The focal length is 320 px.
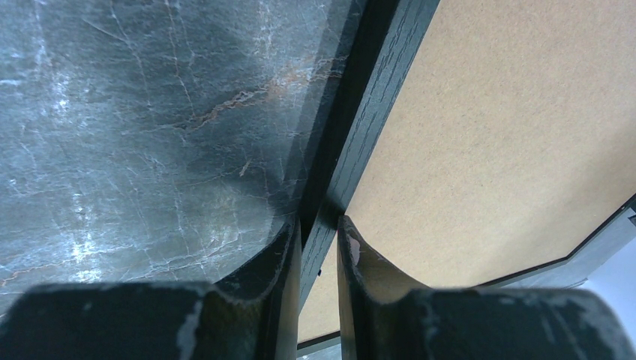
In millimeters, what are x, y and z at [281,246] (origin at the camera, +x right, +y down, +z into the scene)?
(-13, 20, 102)

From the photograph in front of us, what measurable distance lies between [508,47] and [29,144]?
6.61 inches

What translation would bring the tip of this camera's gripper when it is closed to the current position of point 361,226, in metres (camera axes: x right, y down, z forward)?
(0.022, 0.005, 0.020)

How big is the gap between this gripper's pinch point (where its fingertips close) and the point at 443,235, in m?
0.107

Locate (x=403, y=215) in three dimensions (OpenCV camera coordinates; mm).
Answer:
(44, 19, 178)

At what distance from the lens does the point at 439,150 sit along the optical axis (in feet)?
0.506

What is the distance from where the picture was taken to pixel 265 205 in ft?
0.462

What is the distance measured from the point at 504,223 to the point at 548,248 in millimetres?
154

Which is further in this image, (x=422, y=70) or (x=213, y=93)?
(x=422, y=70)

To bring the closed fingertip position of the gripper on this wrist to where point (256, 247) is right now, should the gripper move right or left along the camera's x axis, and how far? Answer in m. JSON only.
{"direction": "left", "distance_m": 0.030}

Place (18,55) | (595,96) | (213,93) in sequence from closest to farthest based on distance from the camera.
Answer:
(18,55) < (213,93) < (595,96)

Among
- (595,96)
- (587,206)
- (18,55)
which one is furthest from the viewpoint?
(587,206)

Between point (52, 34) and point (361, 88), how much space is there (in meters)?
0.085

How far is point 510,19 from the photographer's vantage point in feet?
0.400

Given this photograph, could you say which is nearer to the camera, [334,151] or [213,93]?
[213,93]

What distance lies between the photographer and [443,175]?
169 mm

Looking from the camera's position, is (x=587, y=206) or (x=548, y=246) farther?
(x=548, y=246)

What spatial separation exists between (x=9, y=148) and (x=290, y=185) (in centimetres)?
8.8

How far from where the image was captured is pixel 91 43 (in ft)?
0.259

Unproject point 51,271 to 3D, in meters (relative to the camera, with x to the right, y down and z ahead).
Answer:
(-0.098, 0.033, 0.116)

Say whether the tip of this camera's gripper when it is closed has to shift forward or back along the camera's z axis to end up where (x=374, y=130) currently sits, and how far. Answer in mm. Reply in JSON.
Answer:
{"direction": "back", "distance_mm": 25}

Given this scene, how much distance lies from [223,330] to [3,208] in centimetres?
10.4

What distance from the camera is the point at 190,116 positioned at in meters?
0.101

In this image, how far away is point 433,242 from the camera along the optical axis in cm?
21.6

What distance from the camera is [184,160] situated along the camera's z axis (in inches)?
4.32

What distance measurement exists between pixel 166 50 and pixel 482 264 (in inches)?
11.72

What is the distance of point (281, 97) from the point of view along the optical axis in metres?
0.110
